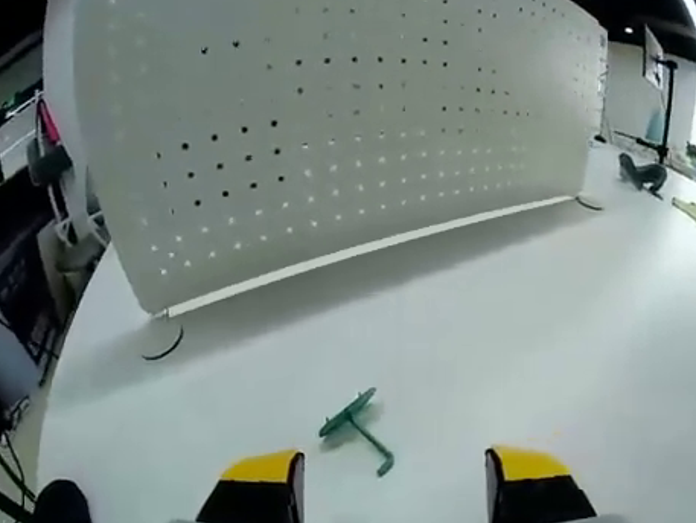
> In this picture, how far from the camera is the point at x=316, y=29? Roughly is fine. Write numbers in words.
Twenty-three centimetres.
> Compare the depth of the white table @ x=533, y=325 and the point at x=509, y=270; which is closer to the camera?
The white table @ x=533, y=325.
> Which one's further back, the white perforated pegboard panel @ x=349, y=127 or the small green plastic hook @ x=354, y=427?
The white perforated pegboard panel.
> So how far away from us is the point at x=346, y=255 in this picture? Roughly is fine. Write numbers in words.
Thirty-five centimetres.
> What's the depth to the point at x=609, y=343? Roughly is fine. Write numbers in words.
Twenty centimetres.
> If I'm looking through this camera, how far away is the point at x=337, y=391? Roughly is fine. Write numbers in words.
Twenty centimetres.
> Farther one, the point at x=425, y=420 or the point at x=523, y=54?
The point at x=523, y=54.
